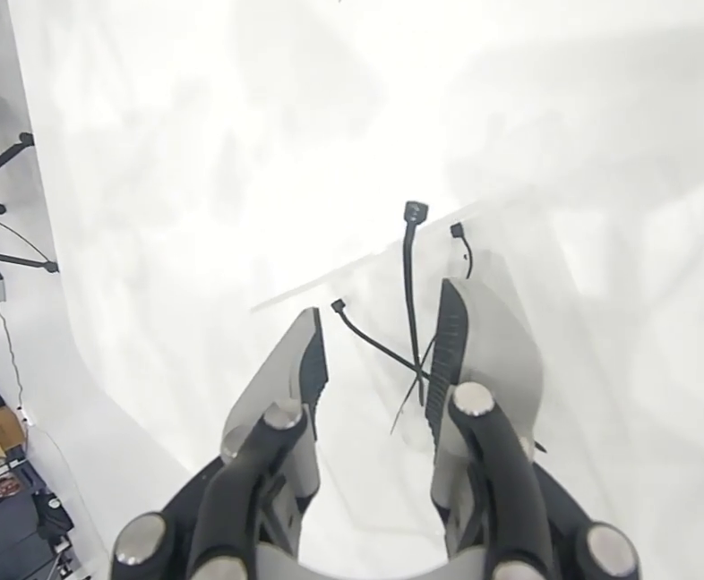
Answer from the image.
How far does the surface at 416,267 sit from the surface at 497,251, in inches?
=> 1.1 in.
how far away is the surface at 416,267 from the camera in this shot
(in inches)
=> 5.5 in.
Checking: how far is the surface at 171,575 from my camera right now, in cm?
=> 6.4 cm.
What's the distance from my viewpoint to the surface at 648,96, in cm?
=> 9.2 cm.
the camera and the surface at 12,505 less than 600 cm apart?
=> Yes.
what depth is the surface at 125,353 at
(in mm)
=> 316 mm.
